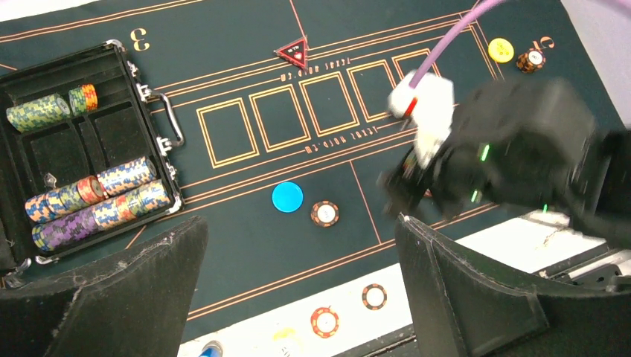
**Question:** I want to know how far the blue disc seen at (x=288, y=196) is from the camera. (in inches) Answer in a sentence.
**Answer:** The estimated depth of the blue disc seen at (x=288, y=196) from the camera is 20.9 inches.

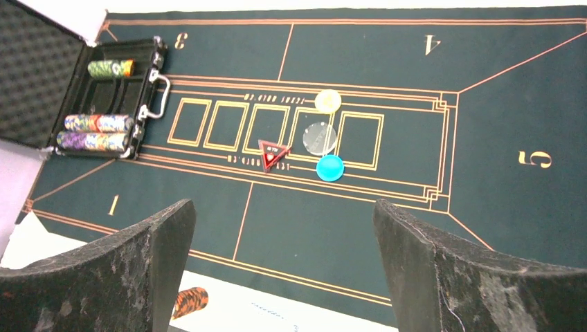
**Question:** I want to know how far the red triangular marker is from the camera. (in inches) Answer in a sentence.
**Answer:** The estimated depth of the red triangular marker from the camera is 23.1 inches.

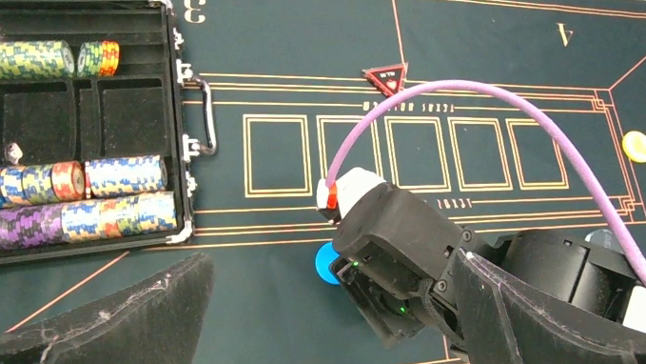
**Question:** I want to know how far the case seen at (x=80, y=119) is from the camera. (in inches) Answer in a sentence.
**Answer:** The estimated depth of the case from the camera is 18.0 inches.

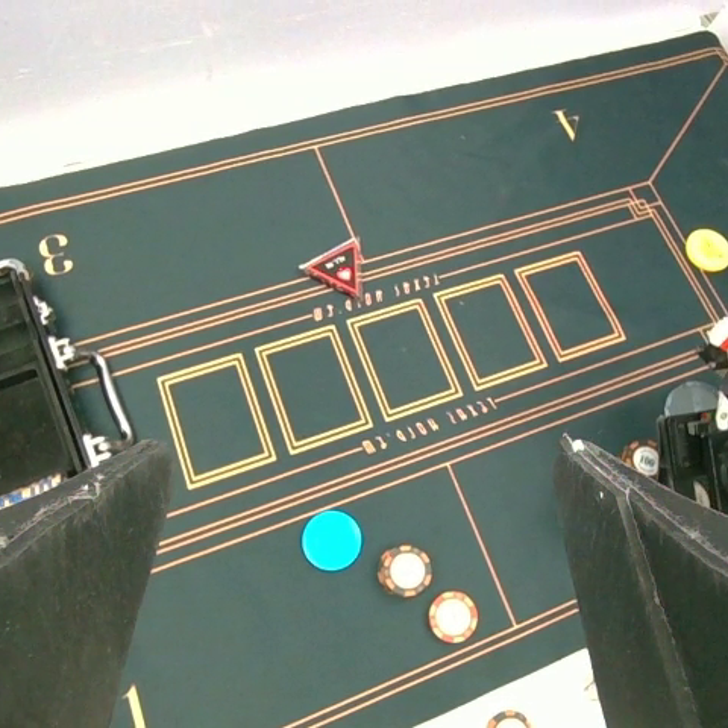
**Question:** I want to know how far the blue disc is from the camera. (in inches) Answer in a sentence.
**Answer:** The estimated depth of the blue disc from the camera is 22.1 inches.

